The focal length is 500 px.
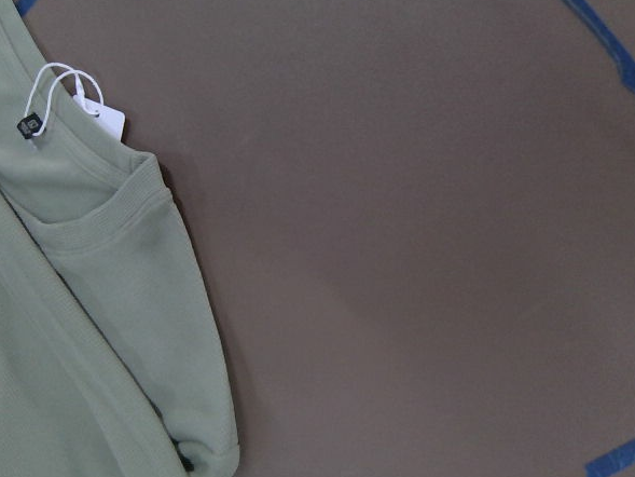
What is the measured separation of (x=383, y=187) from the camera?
0.253 meters

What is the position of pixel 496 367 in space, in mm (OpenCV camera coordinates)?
(88, 64, 245)

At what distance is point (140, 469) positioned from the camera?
306mm

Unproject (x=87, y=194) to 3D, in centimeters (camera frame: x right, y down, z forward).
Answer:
(-13.9, -2.6, 30.3)

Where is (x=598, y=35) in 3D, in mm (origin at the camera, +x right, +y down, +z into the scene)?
(125, -90, 219)

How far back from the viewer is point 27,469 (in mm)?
331

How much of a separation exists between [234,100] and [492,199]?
0.474ft

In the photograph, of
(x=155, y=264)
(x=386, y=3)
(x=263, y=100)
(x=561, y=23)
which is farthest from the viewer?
(x=155, y=264)

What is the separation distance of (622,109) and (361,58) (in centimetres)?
12.2

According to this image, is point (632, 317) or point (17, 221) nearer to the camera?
point (632, 317)

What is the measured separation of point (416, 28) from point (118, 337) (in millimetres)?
243

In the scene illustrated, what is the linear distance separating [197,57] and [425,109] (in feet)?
0.421

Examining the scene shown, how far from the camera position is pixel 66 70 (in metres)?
0.301

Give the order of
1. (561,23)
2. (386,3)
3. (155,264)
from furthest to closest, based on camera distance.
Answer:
(155,264) → (386,3) → (561,23)

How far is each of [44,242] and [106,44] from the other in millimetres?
127

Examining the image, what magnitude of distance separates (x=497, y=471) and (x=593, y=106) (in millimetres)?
182

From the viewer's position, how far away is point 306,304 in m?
0.271

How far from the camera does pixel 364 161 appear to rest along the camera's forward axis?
0.255m

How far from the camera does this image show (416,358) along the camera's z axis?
256 mm

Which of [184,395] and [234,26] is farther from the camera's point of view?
[184,395]

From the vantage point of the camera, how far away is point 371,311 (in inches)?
10.25

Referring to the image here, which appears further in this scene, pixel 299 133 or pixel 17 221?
pixel 17 221

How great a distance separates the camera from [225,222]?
280mm
